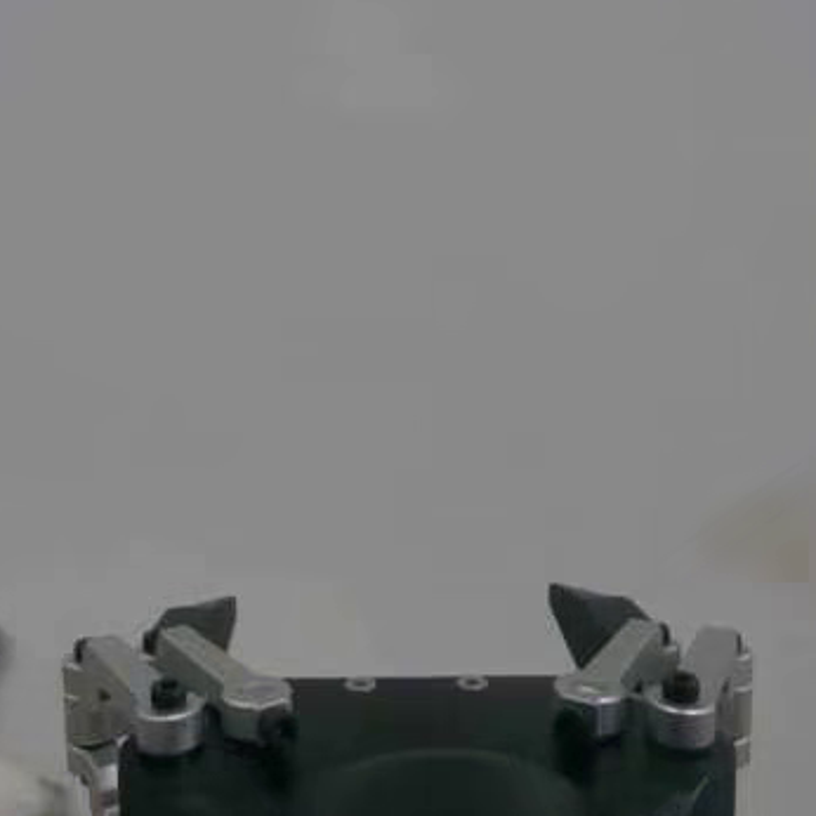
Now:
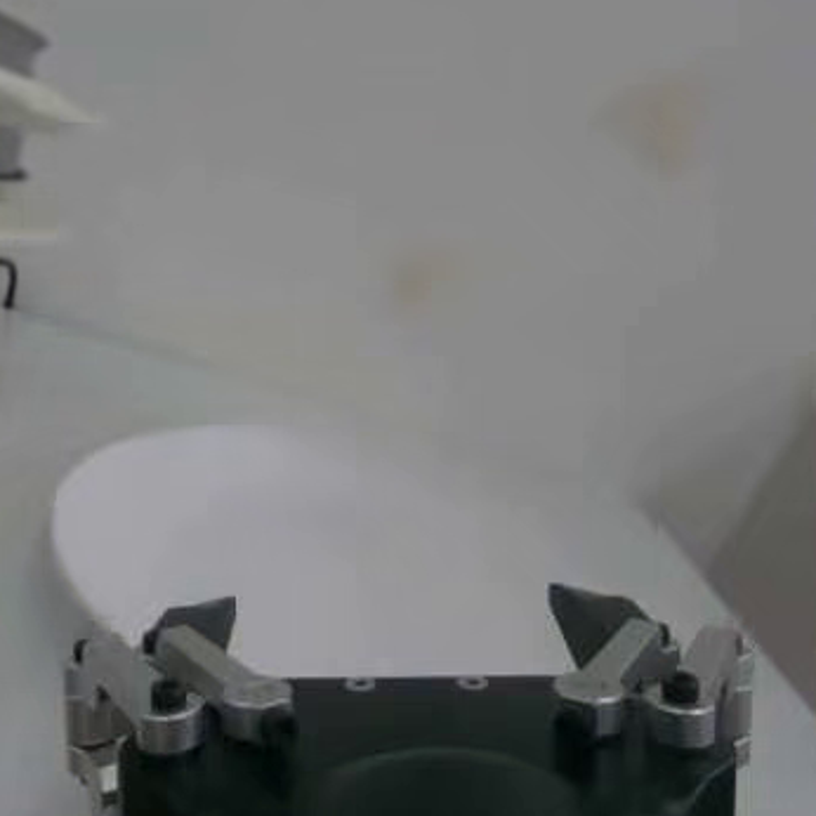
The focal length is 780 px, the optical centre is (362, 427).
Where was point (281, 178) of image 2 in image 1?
[351, 644]
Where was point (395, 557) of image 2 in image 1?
out of view
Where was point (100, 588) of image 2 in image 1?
out of view
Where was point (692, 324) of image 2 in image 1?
out of view
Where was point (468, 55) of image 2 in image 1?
[543, 482]
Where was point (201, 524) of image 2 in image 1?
out of view
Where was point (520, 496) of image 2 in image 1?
out of view
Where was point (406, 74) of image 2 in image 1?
[476, 513]
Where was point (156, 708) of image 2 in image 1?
on the gripper
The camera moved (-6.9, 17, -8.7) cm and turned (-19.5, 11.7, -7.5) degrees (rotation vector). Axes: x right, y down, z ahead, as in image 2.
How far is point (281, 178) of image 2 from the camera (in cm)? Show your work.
Match in image 1: (351, 644)
Lens distortion: small
Without the rotation = (351, 644) rotated by (19.5, -11.7, 7.5) degrees = (180, 361)
Parallax in y = 361 - 178 = 183 px
Pixels from centre = 361 - 427 = -66 px
Depth = (focal length × move down - pixels from centre × move ahead) / parallax = (780 × 17 - (-66) × (-8.7)) / 183 = (13260 - 574.2) / 183 = 12685.8 / 183 = 69.3 cm
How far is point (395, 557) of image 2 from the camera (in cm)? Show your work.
Match in image 1: out of view, so can't triangulate
Depth by eye ≈ 45.2 cm
